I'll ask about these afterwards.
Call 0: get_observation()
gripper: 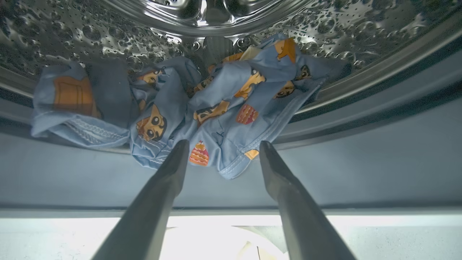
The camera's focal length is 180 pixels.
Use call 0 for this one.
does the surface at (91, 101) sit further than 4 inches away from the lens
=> Yes.
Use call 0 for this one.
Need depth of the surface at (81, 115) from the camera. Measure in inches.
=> 5.9
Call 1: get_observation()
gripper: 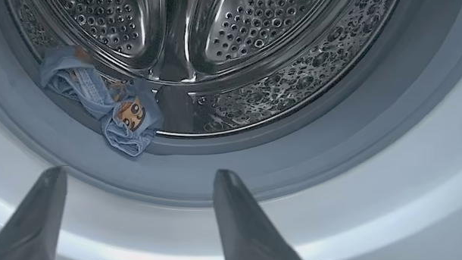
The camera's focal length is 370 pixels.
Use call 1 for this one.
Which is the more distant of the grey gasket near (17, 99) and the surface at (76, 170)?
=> surface at (76, 170)
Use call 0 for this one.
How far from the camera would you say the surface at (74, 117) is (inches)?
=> 5.9
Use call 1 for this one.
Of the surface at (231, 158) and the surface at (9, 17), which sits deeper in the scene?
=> surface at (231, 158)
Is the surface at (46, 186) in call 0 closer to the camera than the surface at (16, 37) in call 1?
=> Yes.
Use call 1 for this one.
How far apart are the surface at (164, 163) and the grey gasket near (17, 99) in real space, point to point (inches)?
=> 5.6
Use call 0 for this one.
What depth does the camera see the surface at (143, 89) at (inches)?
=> 7.5
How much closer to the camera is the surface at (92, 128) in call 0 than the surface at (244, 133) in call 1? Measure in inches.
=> 8.4
